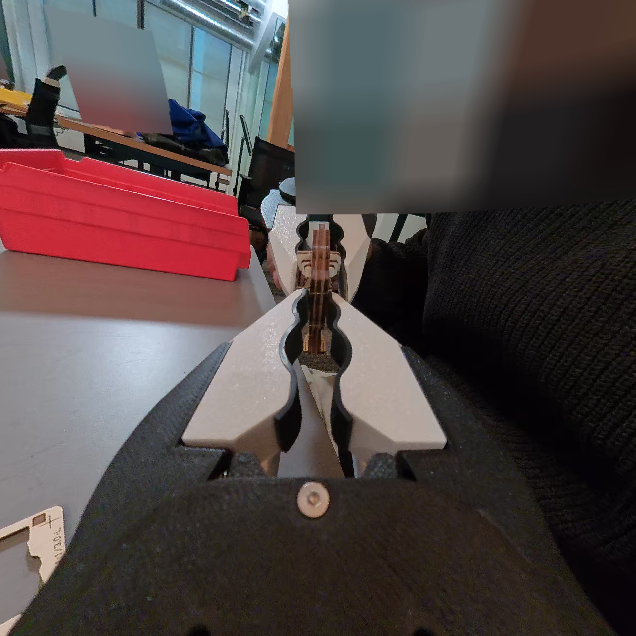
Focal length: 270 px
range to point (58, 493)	5.4 inches
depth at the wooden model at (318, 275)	5.2 inches
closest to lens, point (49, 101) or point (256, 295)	point (256, 295)
